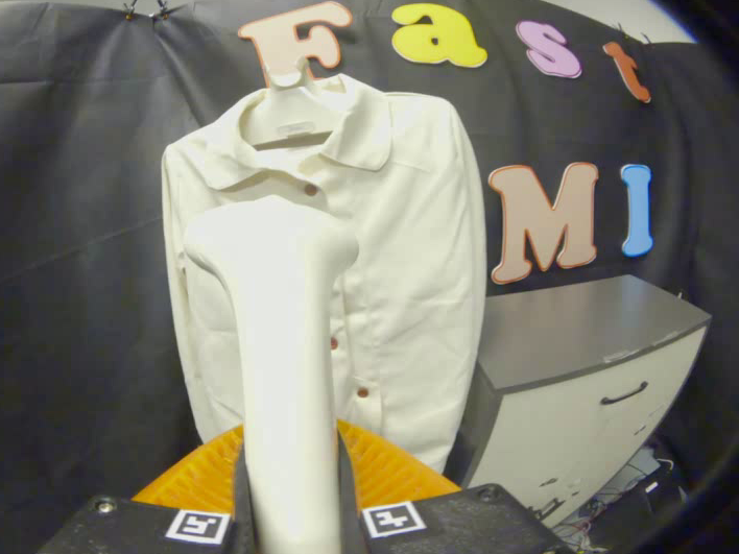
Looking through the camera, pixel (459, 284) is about 40.2 centimetres away.
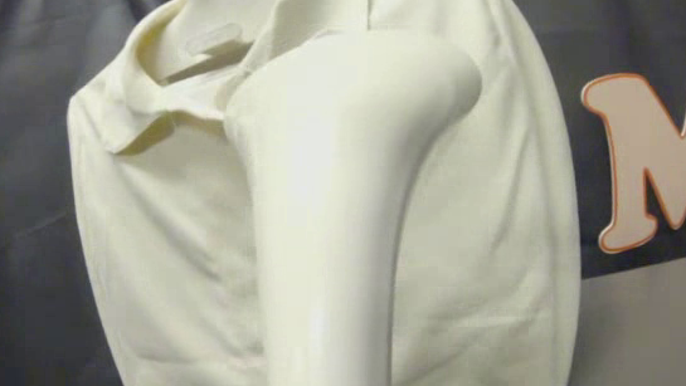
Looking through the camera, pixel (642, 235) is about 47.3 centimetres away.
